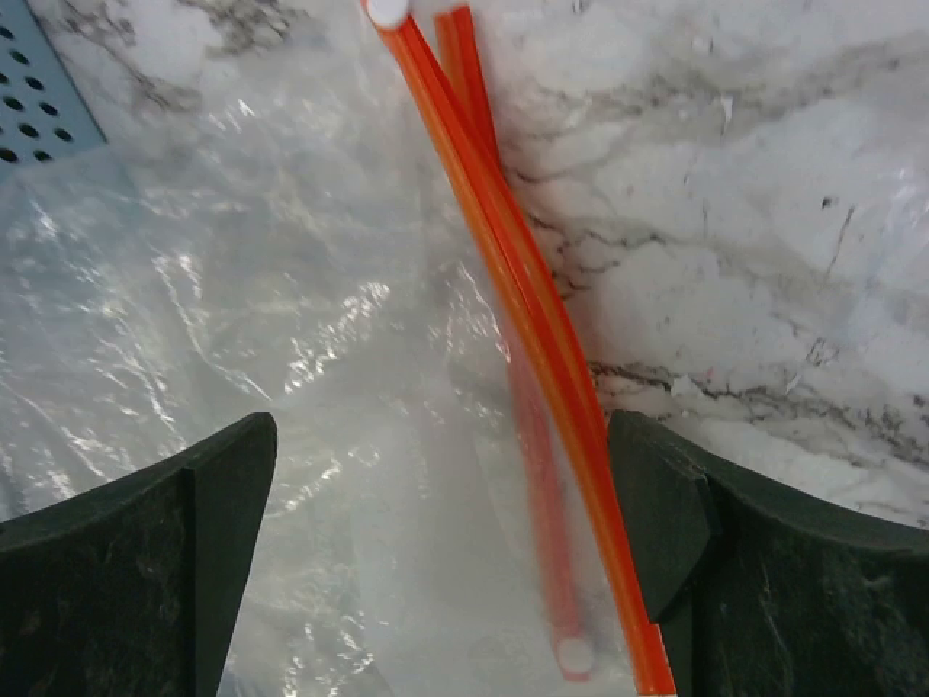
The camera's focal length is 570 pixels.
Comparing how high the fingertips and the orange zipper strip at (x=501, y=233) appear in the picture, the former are lower.
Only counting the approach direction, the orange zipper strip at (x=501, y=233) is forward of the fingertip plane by 6.2 centimetres.
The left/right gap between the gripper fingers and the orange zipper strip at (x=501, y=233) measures 1.9 centimetres right.
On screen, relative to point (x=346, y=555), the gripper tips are higher.
